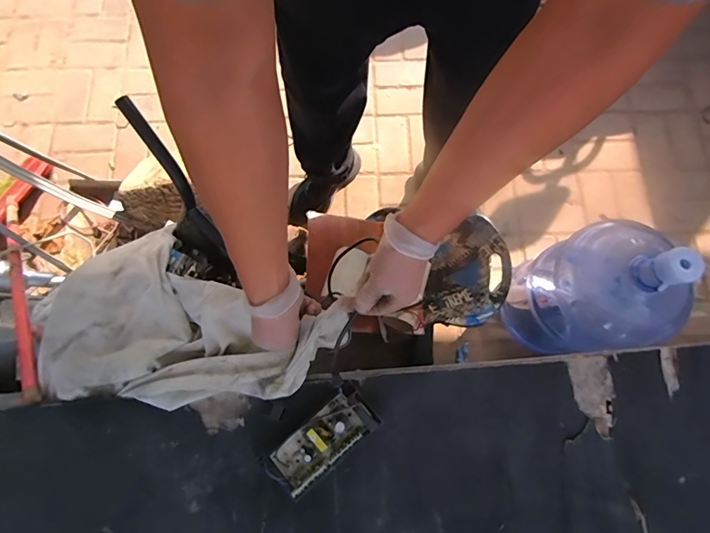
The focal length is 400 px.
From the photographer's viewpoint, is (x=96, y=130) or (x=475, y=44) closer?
(x=475, y=44)

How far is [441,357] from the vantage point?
1051 mm

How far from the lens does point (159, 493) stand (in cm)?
56.6

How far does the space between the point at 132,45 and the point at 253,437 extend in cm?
124.5

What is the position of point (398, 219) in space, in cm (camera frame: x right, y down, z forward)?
(4.6, -4.9, 42.2)

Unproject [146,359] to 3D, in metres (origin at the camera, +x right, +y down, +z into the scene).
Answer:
(-0.304, 0.136, 0.585)

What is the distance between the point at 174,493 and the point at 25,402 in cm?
26.3

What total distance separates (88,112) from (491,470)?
1.373 metres

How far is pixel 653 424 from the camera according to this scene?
585 mm

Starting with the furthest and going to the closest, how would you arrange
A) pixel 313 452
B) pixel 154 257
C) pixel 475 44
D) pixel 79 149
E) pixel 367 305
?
pixel 79 149, pixel 475 44, pixel 154 257, pixel 313 452, pixel 367 305

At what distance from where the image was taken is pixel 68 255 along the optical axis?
1081 millimetres

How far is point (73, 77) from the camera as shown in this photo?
3.938ft

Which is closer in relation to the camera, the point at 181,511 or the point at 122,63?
the point at 181,511

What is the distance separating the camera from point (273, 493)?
556mm

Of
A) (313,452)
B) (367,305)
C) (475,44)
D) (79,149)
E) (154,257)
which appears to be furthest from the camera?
(79,149)

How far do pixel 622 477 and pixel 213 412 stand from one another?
58.1 cm

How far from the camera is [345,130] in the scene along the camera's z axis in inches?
34.61

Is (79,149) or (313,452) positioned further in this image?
(79,149)

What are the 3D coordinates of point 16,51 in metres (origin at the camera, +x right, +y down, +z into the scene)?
(-1.026, -0.650, 1.215)

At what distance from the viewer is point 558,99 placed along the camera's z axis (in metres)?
0.299

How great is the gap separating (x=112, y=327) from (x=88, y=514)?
9.97 inches

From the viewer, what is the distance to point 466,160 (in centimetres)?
36.1

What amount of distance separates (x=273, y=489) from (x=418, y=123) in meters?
1.027
